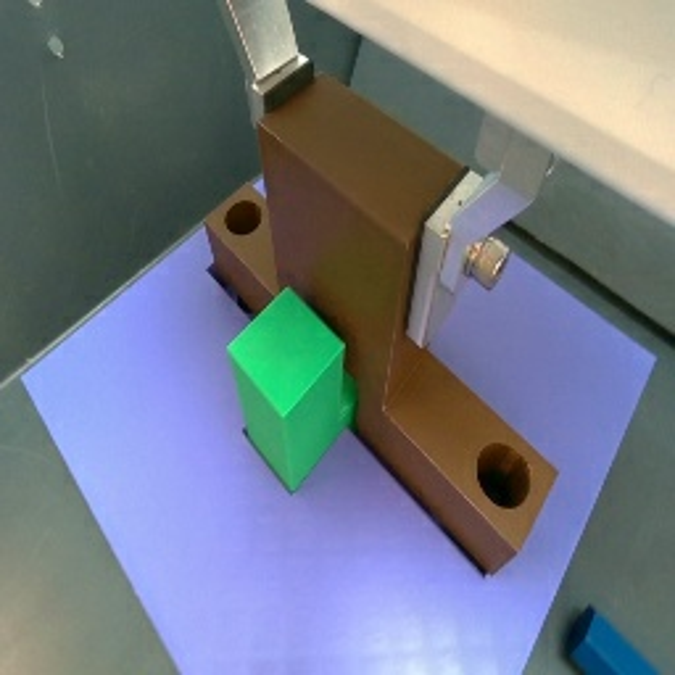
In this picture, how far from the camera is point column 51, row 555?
Approximately 0.215 m.
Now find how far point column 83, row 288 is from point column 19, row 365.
approx 0.053 m
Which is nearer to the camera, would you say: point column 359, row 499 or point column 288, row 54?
Point column 288, row 54 is in front.
